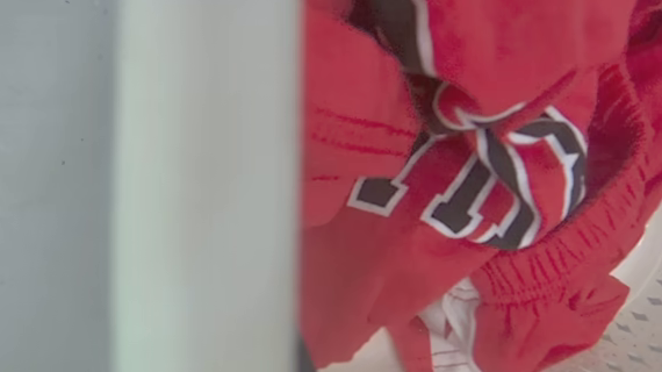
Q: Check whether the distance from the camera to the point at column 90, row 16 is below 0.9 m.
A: yep
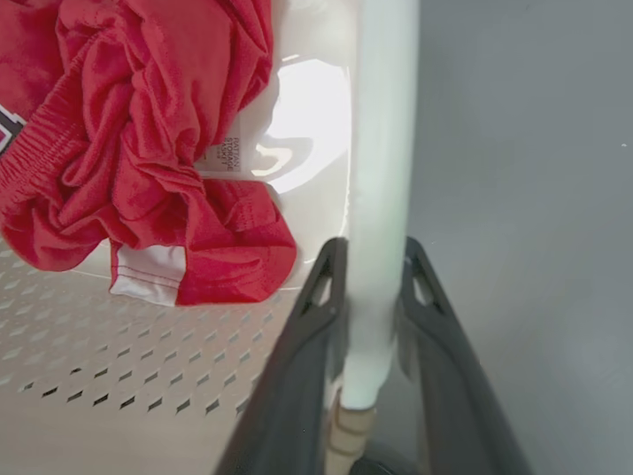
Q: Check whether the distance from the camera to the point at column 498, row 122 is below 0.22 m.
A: nope
